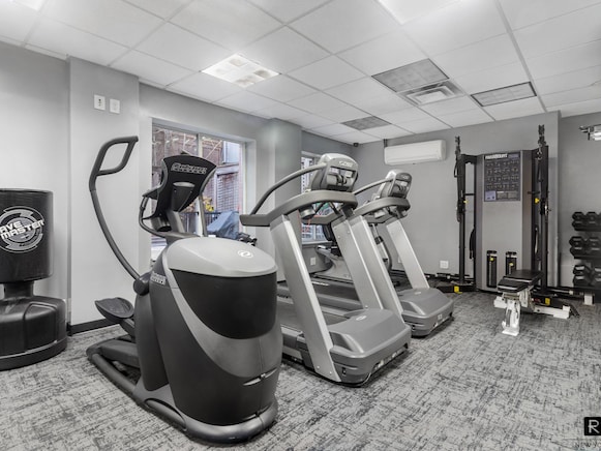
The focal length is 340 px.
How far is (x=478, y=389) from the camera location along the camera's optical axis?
7.48ft

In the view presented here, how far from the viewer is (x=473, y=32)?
2.88 metres

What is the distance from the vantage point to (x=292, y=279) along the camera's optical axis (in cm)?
244

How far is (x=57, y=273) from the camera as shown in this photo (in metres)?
3.35

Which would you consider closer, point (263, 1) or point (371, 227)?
point (263, 1)

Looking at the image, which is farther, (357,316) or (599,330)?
(599,330)

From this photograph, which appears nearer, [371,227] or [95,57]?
[95,57]

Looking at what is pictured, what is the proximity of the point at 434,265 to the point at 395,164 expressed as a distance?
2110 mm

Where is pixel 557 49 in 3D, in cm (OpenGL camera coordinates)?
(240, 165, -317)

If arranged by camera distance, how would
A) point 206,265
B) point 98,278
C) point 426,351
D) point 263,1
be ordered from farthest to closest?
point 98,278, point 426,351, point 263,1, point 206,265

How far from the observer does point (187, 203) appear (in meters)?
2.41

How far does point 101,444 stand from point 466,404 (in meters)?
2.06

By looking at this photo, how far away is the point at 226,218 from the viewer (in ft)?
15.3

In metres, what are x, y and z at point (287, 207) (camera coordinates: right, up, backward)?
(-0.10, 0.13, -2.44)

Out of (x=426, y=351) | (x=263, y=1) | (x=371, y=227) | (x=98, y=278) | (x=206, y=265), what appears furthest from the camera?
(x=371, y=227)

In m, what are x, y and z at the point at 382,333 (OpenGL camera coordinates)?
(0.61, -0.81, -2.53)

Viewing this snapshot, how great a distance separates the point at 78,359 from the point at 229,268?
2.02 meters

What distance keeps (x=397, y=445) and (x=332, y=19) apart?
2.92 metres

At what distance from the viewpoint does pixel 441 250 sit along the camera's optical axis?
20.6 ft

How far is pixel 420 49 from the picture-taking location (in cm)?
316

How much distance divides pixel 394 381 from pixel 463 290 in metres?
3.25

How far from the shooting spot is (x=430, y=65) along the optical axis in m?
3.52

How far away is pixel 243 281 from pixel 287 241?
852 millimetres
